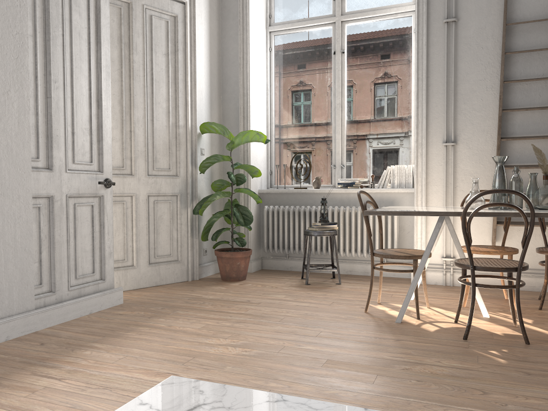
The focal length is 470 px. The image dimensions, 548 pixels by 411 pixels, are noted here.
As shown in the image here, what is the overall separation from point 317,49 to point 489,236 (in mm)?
2822

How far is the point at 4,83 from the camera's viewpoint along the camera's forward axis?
293cm

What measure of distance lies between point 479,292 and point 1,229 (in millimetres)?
3228

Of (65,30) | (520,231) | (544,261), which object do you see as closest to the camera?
(65,30)

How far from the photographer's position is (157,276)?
4618 mm

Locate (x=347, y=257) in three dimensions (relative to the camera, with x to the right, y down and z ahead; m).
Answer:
(0.81, 0.53, 5.24)

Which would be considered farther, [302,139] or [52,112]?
[302,139]

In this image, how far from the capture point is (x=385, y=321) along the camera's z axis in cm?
331

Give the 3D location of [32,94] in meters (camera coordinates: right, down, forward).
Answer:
(-1.61, -0.77, 3.16)

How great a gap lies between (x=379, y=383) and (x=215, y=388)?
4.07 feet

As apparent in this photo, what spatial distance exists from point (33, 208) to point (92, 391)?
152cm

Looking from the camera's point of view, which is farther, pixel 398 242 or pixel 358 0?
pixel 358 0

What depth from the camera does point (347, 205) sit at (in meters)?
5.21

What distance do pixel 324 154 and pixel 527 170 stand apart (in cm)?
213

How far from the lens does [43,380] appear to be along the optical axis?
2299 millimetres

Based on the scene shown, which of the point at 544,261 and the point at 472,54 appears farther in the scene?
the point at 472,54

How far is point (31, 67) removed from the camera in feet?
10.3

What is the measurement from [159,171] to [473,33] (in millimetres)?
3245

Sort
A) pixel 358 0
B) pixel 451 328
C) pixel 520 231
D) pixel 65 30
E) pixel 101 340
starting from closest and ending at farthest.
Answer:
1. pixel 101 340
2. pixel 451 328
3. pixel 65 30
4. pixel 520 231
5. pixel 358 0

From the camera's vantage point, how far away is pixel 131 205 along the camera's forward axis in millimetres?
4433

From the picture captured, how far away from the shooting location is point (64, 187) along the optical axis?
134 inches

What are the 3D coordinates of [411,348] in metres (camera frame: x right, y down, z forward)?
(0.80, 0.80, 2.75)

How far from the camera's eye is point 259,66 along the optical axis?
5.56 meters
